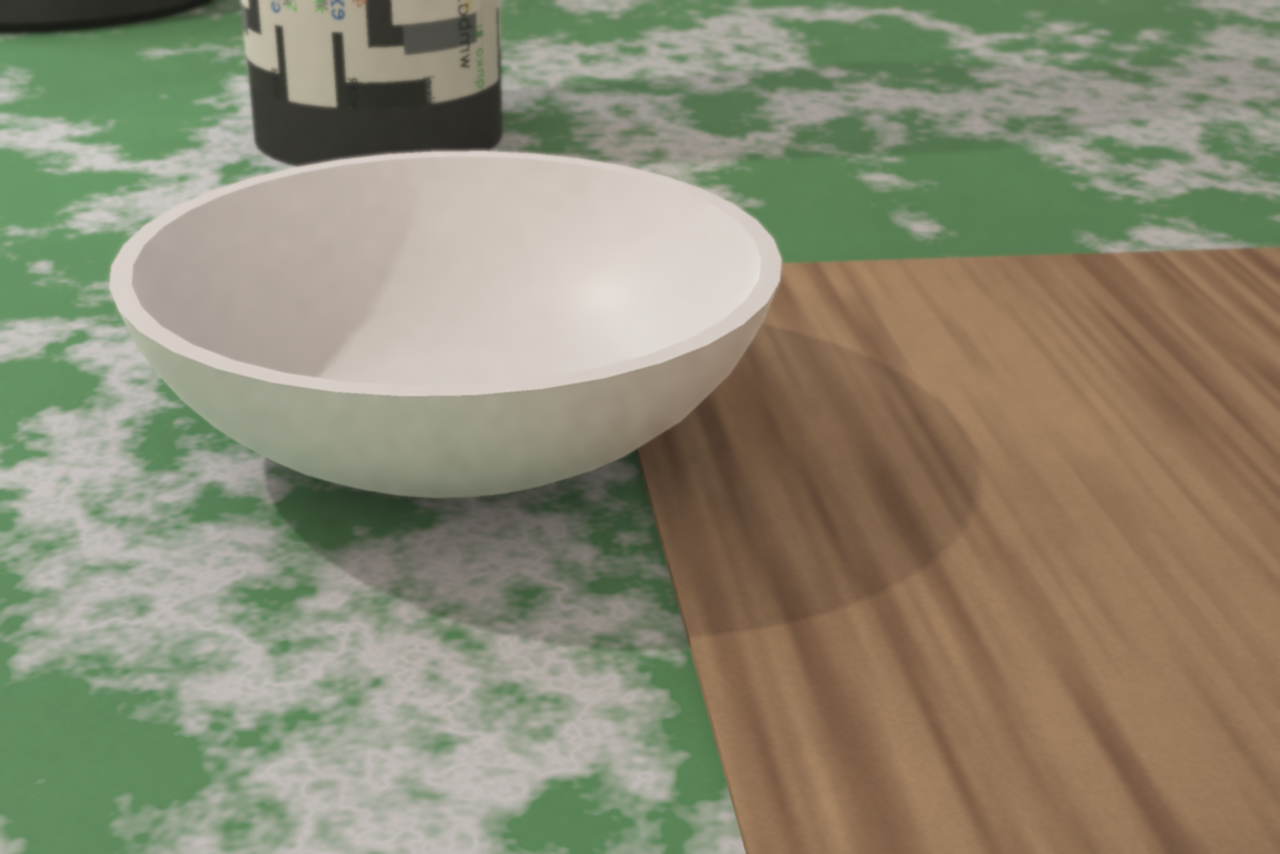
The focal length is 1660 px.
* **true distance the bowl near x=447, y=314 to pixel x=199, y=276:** 43 mm.
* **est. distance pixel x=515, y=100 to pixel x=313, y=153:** 71 mm.
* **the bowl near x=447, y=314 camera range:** 280 mm.
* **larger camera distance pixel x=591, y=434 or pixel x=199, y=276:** Pixel x=199, y=276.
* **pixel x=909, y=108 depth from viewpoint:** 422 mm.
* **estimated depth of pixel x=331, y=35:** 355 mm.
